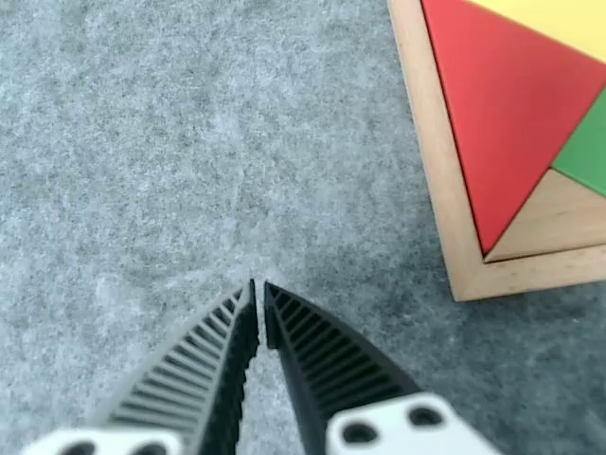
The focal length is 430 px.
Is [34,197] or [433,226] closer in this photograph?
[433,226]

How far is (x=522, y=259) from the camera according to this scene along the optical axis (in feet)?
0.402

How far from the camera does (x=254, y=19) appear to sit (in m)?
0.167

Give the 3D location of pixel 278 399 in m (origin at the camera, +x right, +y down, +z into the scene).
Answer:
(-0.007, 0.055, 0.139)

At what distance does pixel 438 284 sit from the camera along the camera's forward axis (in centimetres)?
13.3

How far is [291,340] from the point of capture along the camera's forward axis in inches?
3.95

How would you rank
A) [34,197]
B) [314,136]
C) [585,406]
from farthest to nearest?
[34,197], [314,136], [585,406]

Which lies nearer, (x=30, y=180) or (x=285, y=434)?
(x=285, y=434)

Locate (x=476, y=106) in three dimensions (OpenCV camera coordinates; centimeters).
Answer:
(5.4, -3.8, 13.2)

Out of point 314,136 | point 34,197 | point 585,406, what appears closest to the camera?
point 585,406

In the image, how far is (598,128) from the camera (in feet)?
0.397

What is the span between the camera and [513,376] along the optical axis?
12.4 cm

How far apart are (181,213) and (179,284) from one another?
1.04 inches

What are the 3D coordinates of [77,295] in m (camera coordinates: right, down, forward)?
(-0.087, 0.025, 0.166)

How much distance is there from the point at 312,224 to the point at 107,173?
0.290 feet

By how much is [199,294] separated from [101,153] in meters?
0.074

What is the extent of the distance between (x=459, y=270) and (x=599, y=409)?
52 millimetres

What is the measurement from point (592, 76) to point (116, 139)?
0.167 meters

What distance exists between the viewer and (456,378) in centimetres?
12.8

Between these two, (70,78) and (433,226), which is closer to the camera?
(433,226)

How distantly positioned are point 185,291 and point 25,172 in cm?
9.4

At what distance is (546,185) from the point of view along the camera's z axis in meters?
0.124

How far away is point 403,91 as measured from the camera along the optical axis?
14.7 centimetres
